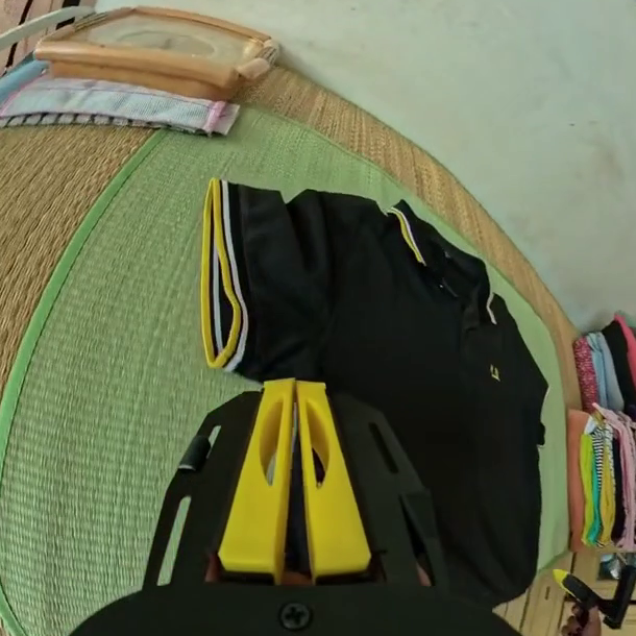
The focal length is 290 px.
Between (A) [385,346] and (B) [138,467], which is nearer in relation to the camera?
(B) [138,467]

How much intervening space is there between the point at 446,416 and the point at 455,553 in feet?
0.832

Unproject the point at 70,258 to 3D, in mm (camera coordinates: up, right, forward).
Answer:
(97, -305, 292)

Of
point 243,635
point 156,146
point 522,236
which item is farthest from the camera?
point 522,236

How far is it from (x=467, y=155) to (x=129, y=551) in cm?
149.4

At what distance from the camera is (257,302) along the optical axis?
38.1 centimetres

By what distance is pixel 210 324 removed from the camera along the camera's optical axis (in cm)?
34.4

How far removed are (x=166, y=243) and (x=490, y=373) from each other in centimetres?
73.7

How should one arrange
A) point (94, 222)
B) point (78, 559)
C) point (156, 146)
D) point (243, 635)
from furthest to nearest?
point (156, 146) → point (94, 222) → point (78, 559) → point (243, 635)

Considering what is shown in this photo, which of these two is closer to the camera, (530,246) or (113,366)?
(113,366)

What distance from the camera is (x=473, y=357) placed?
642 millimetres

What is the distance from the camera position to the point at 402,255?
0.609 metres

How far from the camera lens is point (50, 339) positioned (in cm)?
24.5

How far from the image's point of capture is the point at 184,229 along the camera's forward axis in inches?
15.62

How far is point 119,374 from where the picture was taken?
0.897 ft

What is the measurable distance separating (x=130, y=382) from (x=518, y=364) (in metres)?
0.964

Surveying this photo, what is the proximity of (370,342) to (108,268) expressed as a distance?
1.286 ft

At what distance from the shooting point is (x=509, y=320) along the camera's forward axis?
0.852 metres

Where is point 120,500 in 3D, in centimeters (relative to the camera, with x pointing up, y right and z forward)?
(-17.5, -20.4, 21.4)

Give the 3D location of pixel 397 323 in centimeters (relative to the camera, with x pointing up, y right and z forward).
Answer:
(-0.6, 14.4, 52.7)

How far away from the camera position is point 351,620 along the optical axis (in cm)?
3.5

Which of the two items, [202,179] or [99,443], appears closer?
[99,443]

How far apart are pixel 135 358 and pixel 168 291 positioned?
0.097m
